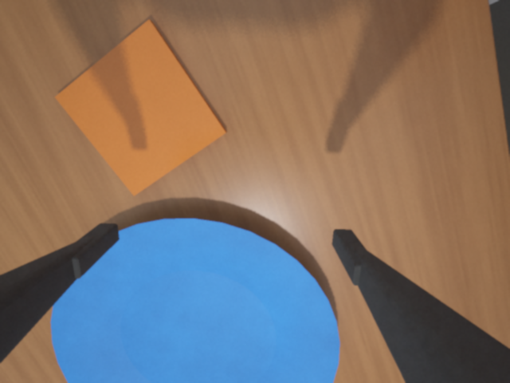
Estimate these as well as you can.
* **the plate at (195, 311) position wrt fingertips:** Left by 3.4cm, then down by 9.7cm, then forward by 6.3cm.
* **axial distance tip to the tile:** 6.3cm.
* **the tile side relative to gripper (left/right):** Left.
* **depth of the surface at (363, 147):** 19.9cm.
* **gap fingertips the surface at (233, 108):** 9.0cm.
